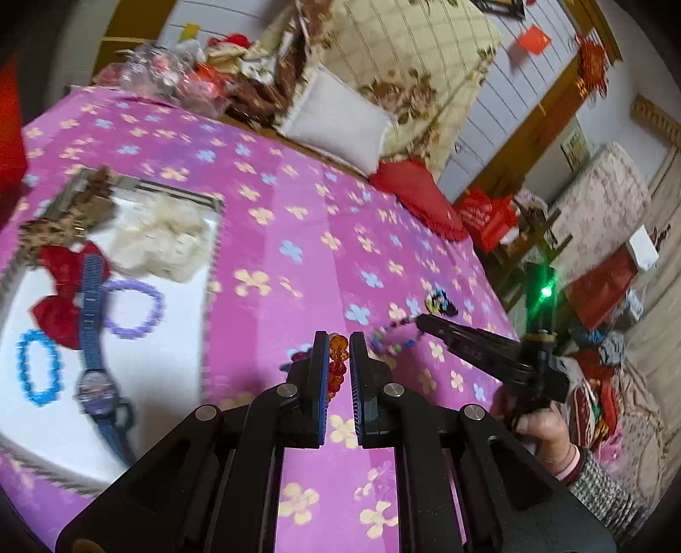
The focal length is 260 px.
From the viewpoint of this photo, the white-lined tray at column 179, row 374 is 184 millimeters away.
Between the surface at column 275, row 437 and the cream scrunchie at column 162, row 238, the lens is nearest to the surface at column 275, row 437.
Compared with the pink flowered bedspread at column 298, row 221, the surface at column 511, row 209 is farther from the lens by 782 millimeters.
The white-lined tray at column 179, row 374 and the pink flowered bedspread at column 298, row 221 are 318 millimeters apart.
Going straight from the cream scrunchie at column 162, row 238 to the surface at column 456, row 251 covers 860 millimeters.
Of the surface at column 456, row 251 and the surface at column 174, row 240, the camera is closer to the surface at column 174, row 240.
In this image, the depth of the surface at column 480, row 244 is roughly 1239 millimeters.
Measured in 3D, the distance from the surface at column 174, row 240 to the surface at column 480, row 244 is 1379 millimeters.
